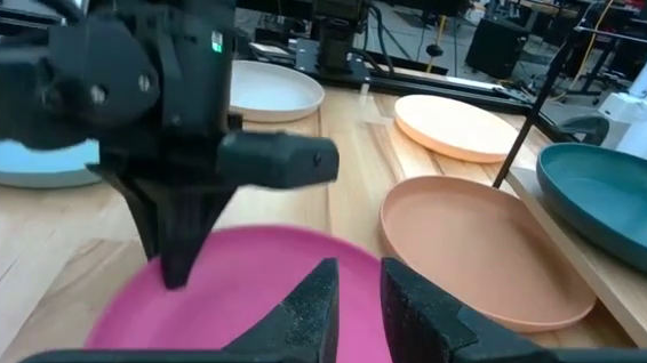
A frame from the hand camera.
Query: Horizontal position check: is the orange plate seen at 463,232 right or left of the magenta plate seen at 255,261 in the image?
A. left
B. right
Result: B. right
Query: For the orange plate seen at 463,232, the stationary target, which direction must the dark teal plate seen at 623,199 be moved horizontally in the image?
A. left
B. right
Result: A. left
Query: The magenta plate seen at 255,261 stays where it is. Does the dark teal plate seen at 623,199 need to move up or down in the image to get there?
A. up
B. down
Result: B. down
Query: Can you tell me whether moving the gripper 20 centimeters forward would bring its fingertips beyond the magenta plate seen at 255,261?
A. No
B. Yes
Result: B. Yes
